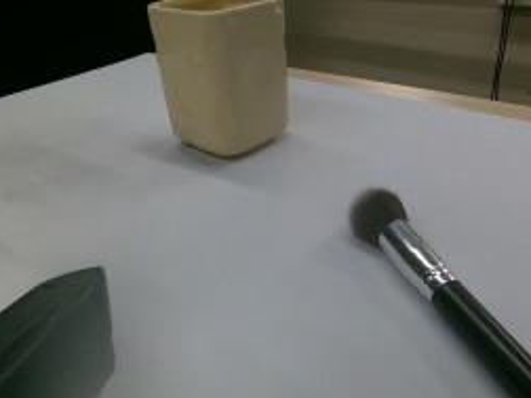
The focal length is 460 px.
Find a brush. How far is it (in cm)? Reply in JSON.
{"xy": [466, 316], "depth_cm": 19.7}
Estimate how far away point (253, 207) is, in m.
0.306
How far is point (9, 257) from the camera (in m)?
0.275
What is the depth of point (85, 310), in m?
0.078
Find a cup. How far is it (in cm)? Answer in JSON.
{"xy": [220, 72], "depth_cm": 32.1}
